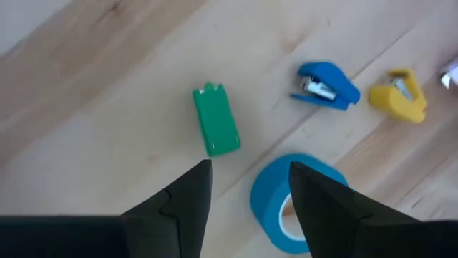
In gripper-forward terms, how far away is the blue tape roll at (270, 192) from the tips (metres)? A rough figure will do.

0.02 metres

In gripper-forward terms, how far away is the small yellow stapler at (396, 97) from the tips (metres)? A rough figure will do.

0.06 metres

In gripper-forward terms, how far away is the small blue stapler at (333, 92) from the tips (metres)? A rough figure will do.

0.05 metres

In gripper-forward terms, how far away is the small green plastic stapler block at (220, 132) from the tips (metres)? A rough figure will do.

0.02 metres

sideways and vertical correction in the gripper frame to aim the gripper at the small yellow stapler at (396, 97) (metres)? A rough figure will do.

0.10 metres right / 0.02 metres up

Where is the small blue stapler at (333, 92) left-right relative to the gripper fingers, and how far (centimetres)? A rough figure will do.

5 centimetres right

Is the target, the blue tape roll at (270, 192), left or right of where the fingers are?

right

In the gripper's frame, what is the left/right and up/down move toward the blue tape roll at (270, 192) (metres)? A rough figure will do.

0.01 metres right / 0.03 metres down

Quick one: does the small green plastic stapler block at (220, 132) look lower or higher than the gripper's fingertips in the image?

higher

